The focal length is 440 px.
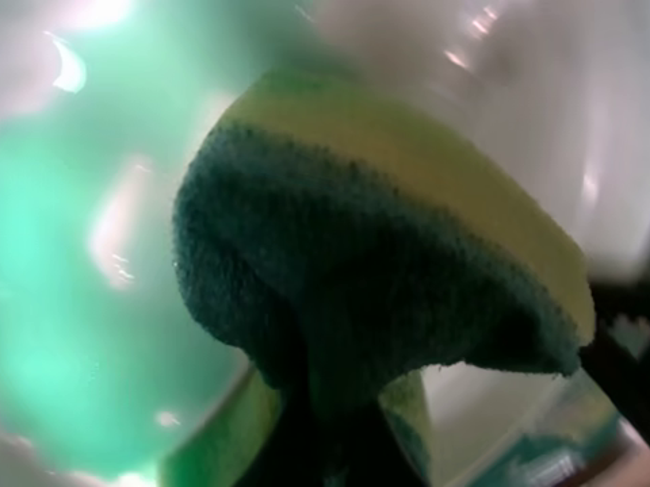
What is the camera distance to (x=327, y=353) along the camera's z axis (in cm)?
9.3

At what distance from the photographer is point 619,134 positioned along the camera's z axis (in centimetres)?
13.4

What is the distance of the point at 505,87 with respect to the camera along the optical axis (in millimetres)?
108

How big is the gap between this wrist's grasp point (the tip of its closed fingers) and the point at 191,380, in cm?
3.8

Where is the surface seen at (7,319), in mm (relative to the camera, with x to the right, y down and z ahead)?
(-61, 15, 85)

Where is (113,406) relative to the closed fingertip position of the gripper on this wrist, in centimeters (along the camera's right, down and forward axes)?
(-5.1, 0.5, 0.9)

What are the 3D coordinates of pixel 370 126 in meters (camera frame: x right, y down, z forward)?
(0.010, -0.025, 0.094)

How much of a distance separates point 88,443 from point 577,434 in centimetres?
24.3

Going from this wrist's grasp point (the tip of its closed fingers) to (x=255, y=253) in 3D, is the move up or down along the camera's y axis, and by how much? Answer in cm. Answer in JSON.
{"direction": "up", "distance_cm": 3.2}

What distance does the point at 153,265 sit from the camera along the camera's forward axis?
0.092m

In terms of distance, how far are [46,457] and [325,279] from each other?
7.8 cm

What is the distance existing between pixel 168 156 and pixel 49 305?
3.8 centimetres

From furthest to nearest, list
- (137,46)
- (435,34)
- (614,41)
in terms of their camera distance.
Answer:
(614,41) > (435,34) > (137,46)

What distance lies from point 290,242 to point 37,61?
0.052m

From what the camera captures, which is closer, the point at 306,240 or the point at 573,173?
the point at 306,240

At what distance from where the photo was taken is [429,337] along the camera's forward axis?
0.094m

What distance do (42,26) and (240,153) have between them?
3.6cm

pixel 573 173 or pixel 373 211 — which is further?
pixel 573 173

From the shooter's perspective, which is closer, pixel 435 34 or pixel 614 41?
pixel 435 34

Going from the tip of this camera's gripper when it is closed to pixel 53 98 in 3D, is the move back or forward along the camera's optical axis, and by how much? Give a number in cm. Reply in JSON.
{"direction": "back", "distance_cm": 2.3}

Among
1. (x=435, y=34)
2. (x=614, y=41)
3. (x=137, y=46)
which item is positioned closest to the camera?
(x=137, y=46)

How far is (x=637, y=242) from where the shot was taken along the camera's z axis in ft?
0.553

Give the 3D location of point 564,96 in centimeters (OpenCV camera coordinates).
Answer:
(6.5, -4.0, 11.7)

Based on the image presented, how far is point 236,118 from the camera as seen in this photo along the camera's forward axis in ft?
0.288

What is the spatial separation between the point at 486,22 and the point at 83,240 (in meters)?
0.097

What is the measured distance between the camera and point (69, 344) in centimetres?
9.3

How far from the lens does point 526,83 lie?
0.361ft
